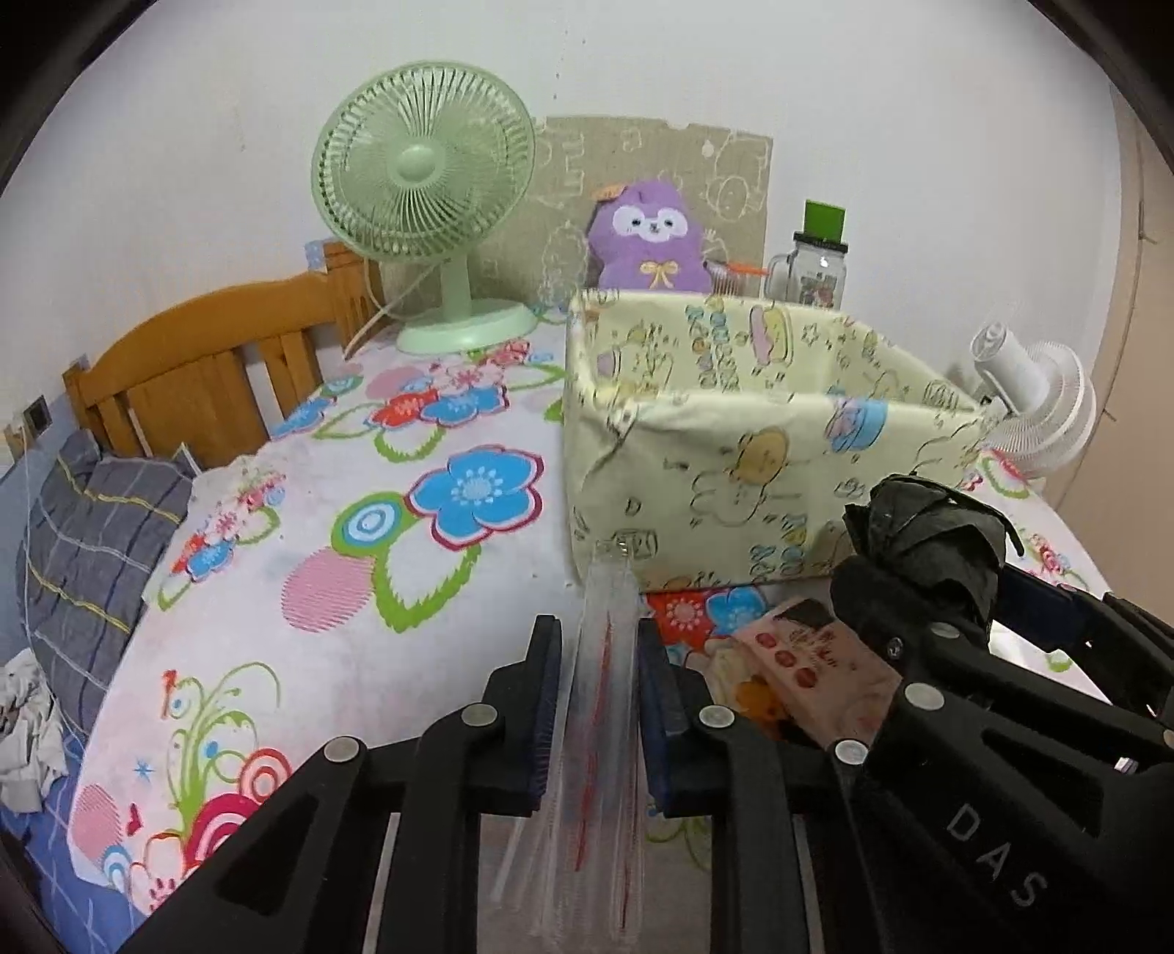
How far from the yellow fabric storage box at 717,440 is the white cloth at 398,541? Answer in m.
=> Roughly 0.174 m.
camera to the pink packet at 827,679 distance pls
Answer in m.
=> Roughly 0.130 m.
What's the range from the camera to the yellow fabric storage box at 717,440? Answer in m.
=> Roughly 0.141 m.
